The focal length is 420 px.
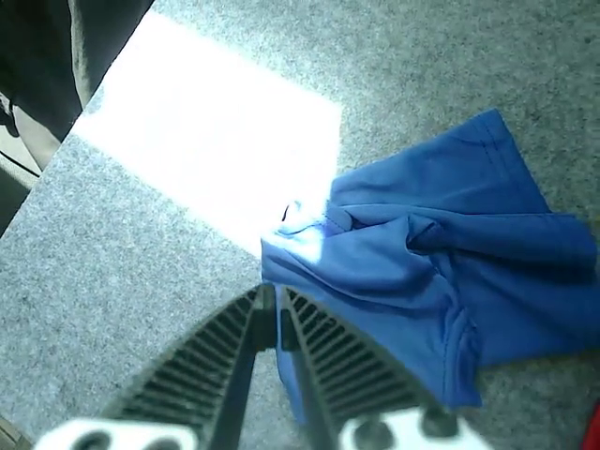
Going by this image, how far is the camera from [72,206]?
35.4 cm

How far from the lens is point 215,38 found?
13.85 inches

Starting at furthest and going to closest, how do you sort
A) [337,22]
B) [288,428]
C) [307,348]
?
[337,22] → [288,428] → [307,348]

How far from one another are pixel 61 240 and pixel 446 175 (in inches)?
12.11

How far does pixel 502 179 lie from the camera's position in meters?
0.287

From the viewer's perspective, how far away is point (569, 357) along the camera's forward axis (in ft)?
0.883

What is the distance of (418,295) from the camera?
0.871ft

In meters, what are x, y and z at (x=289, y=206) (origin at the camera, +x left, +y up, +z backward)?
(0.007, 0.014, -0.314)

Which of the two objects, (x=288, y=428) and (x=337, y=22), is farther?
(x=337, y=22)

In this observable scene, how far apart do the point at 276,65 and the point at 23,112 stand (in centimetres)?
53.5

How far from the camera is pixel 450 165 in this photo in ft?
0.966

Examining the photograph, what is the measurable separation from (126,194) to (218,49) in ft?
0.464

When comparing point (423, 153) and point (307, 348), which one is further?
point (423, 153)

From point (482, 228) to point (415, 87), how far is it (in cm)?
11.8

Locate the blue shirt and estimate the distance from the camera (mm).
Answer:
(441, 254), 275 mm

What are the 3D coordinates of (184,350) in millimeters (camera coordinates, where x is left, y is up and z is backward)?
(27, -29, -100)

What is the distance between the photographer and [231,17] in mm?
352

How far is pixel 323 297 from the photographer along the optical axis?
0.920 feet
